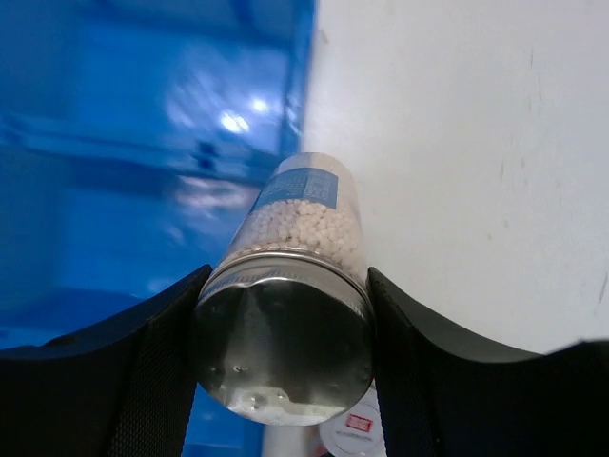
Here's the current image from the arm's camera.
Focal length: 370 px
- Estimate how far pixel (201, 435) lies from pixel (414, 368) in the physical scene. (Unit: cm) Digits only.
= 37.5
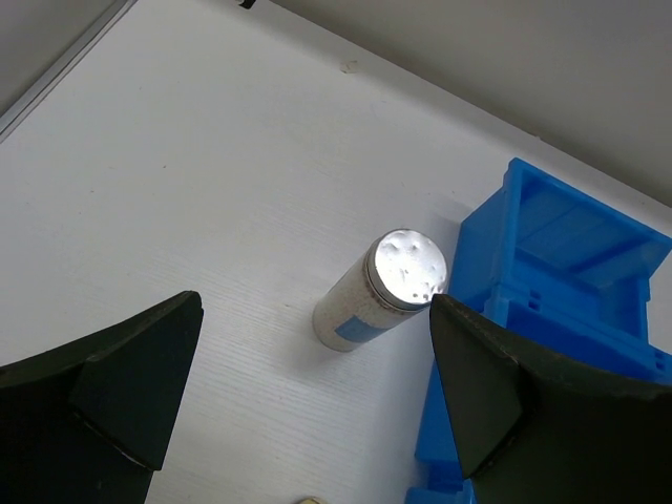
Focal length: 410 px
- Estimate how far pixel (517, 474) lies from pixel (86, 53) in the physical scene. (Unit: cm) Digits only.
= 54.7
